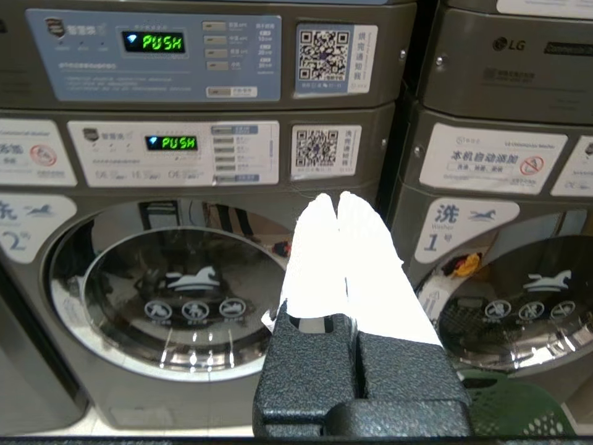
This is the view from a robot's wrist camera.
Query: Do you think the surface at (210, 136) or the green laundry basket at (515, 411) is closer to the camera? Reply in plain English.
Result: The surface at (210, 136), it seems.
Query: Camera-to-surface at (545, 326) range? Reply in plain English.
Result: Its depth is about 87.5 centimeters.
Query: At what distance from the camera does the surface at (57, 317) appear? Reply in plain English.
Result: 79.8 centimeters or so.
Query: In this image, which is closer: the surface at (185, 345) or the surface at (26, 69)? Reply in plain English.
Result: Going with the surface at (26, 69).
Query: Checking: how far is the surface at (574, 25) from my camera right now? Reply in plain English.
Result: The depth is 46.4 centimeters.
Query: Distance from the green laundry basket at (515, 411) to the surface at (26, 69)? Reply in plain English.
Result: That's roughly 125.5 centimeters.
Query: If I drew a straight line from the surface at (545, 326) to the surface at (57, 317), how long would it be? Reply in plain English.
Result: 103.0 centimeters or so.
